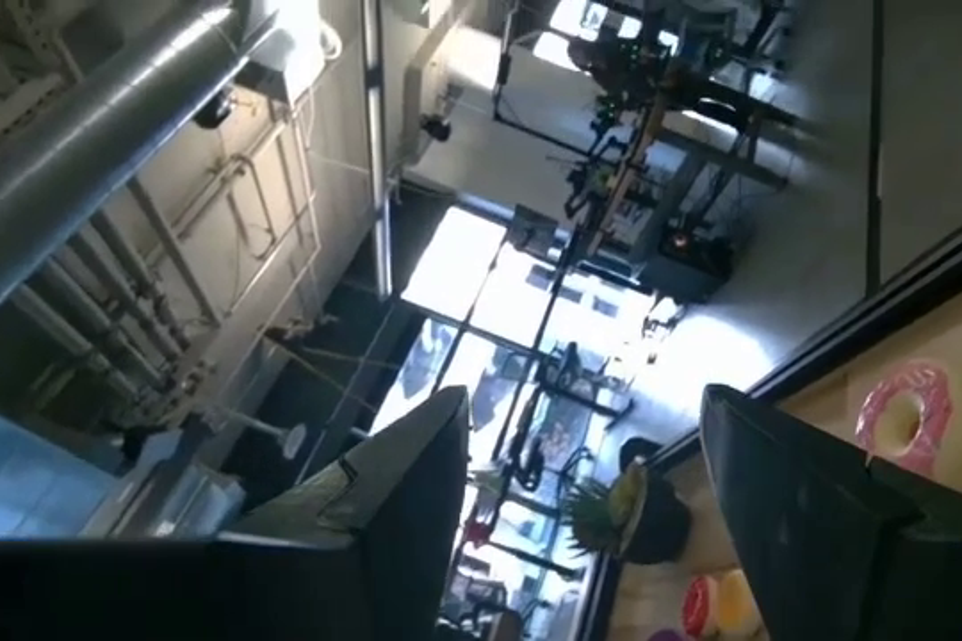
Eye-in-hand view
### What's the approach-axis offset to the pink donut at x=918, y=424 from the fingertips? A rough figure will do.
0.18m along the approach axis.

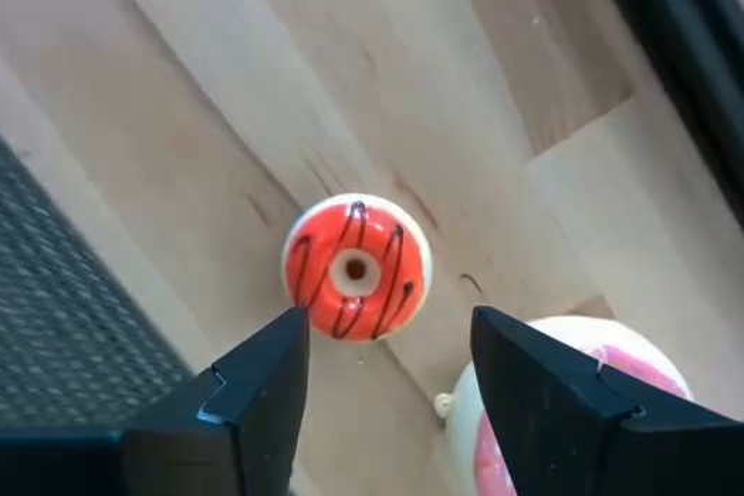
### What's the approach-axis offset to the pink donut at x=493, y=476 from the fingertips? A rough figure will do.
0.02m along the approach axis.

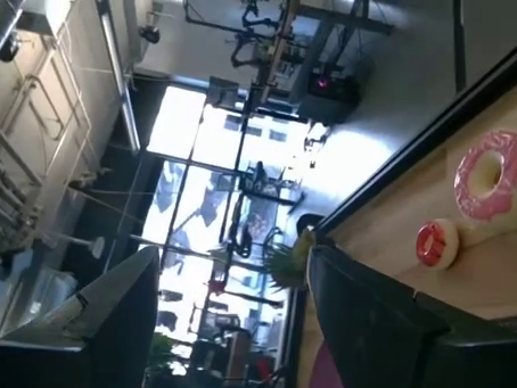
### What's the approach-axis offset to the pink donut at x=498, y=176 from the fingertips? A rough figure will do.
0.18m along the approach axis.

